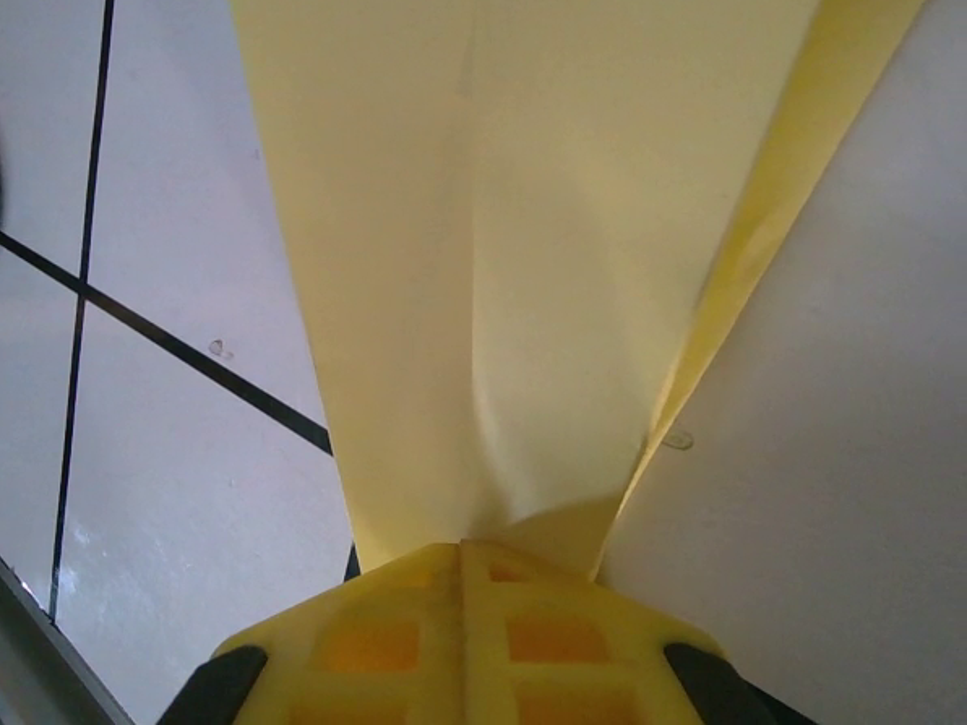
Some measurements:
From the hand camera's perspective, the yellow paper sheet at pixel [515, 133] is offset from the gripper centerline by 5.9 cm up.
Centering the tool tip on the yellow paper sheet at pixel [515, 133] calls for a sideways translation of 0.7 cm to the right.
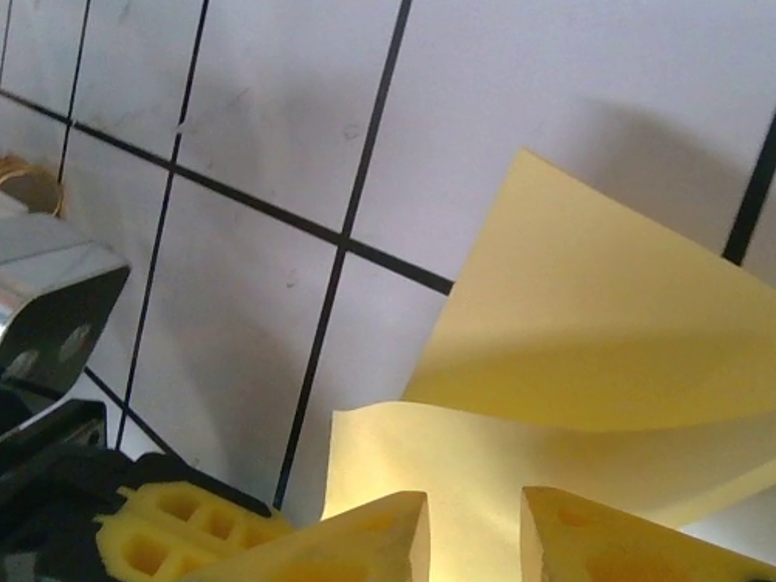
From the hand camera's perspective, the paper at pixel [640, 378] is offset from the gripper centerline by 0.5 cm up.
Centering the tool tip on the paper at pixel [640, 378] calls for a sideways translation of 3.3 cm to the right.
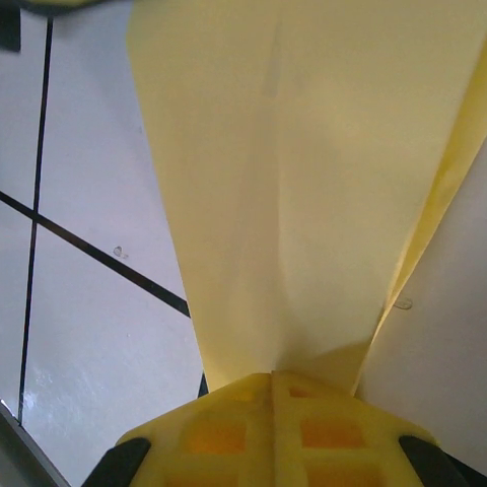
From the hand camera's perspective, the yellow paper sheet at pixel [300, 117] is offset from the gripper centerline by 5.9 cm up.
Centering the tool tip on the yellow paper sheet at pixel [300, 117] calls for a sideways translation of 0.6 cm to the right.
